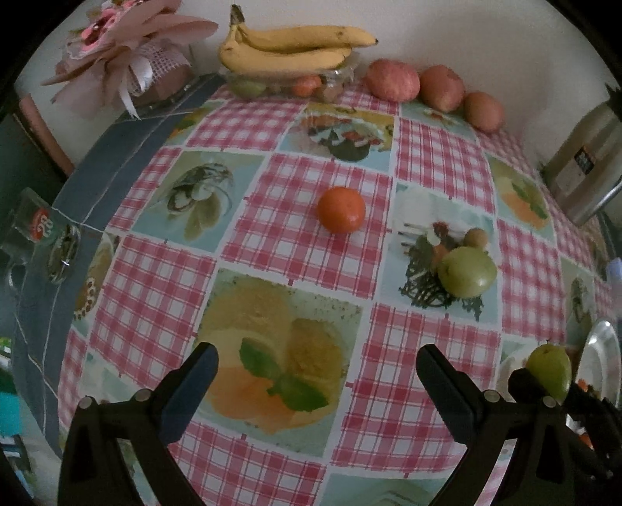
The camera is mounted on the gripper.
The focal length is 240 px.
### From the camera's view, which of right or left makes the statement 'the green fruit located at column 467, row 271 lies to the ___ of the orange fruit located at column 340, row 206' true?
right

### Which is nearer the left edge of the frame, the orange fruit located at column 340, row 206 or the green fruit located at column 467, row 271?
the orange fruit

